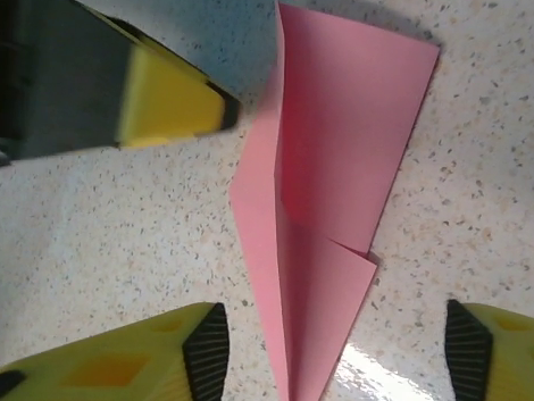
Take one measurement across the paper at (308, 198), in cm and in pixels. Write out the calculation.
Actual size ≈ 16.5 cm
Edge pixels: (266, 343), (359, 23)
Size in the image = √((359 - 266)² + (343 - 23)²) = 333 px
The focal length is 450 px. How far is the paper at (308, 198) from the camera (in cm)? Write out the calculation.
Depth = focal length × actual size / size in the image = 450 × 16.5 / 333 = 22.3 cm
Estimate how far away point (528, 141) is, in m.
0.164
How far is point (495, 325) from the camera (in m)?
0.078
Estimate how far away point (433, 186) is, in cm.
18.3
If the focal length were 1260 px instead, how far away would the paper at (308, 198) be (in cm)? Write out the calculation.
Depth = focal length × actual size / size in the image = 1260 × 16.5 / 333 = 62.4 cm
